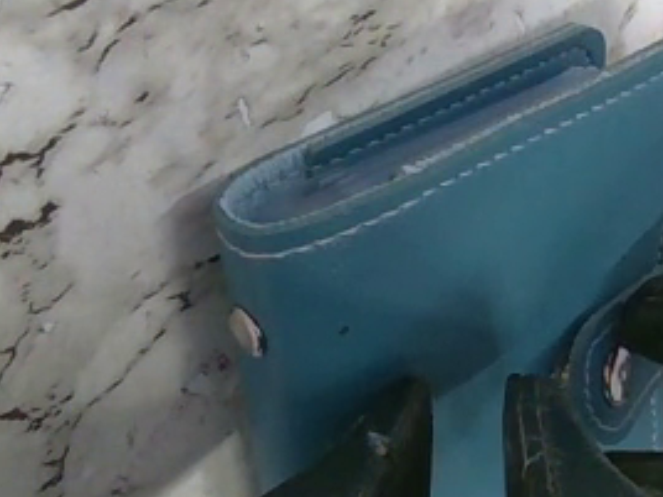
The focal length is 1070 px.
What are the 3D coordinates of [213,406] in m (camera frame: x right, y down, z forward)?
(-0.015, 0.021, 0.146)

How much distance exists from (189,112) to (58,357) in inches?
1.22

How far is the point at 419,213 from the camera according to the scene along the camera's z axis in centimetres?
13.0

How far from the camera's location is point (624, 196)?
15.6cm

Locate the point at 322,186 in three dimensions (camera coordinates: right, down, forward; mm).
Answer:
(-1, -8, 133)

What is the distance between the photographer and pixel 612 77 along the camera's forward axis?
142mm

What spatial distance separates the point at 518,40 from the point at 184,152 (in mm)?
57

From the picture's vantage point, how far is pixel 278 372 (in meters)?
0.131

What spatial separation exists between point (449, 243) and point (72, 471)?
53 millimetres

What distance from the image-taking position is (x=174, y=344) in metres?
0.137

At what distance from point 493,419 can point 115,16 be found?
0.269 ft

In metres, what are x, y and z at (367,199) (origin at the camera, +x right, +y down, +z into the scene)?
(0.005, -0.006, 0.124)

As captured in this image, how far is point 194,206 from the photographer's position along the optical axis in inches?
5.13

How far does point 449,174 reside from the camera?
13.0cm

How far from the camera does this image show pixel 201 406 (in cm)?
14.5

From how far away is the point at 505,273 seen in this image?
0.147 metres

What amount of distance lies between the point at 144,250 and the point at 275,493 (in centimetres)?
3.8
